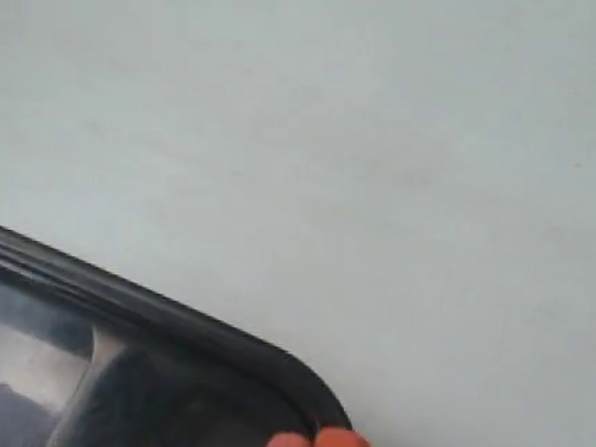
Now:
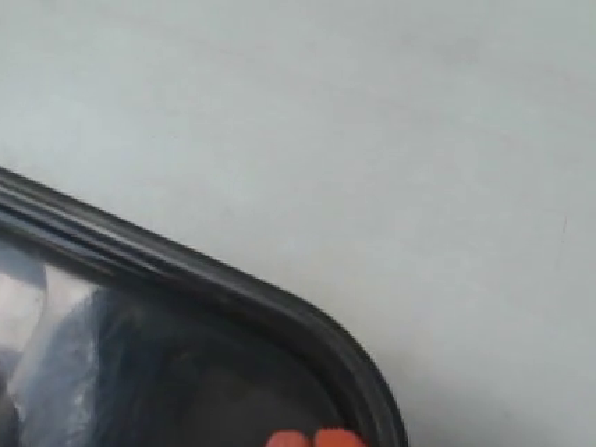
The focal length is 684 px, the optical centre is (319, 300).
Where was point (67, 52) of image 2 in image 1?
[113, 209]
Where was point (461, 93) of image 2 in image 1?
[399, 248]
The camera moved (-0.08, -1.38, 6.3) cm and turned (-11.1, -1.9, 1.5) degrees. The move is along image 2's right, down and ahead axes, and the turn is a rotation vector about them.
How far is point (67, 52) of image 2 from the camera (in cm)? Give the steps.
Same point in image 1: (113, 209)
Lens distortion: small
Corrected for the turn = (113, 209) rotated by (11.1, 1.9, -1.5) degrees = (125, 76)
Parallax in x = 125 − 67 = 58 px
Pixels from centre = 125 − 319 = -194 px
Depth = (focal length × move right − pixels from centre × move ahead) ÷ parallax = (684 × (-0.08) − (-194) × 6.3) ÷ 58 = (-54.72 − (-1222.2)) ÷ 58 = 1167.48 ÷ 58 = 20.1 cm
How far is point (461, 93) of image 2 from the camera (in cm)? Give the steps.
Same point in image 1: (399, 248)
Lens distortion: small
Corrected for the turn = (399, 248) rotated by (11.1, 1.9, -1.5) degrees = (422, 108)
Parallax in x = 422 − 461 = -39 px
Pixels from centre = 422 − 319 = 103 px
Depth = (focal length × move right − pixels from centre × move ahead) ÷ parallax = (684 × (-0.08) − 103 × 6.3) ÷ (-39) = (-54.72 − 648.9) ÷ (-39) = -703.62 ÷ (-39) = 18.0 cm
